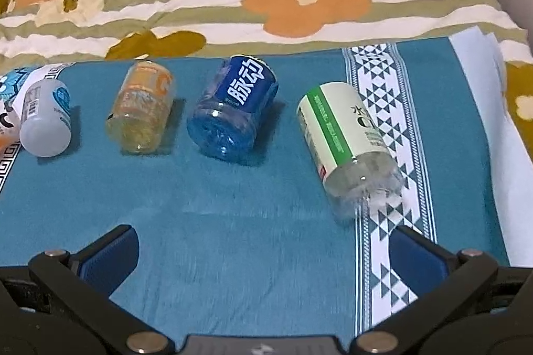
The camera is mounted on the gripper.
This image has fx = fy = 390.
- To bring the green cup at column 346, row 139 to the pale blue cup at column 45, row 118, should the robot move it toward the left or the right side of the image?
- Left.
- I'm curious, is the yellow cup at column 142, row 113 wider than 100 millimeters?
- No.
- The pale blue cup at column 45, row 118 is where the yellow cup at column 142, row 113 has to end up. Which way does it move, left or right?
- Left.
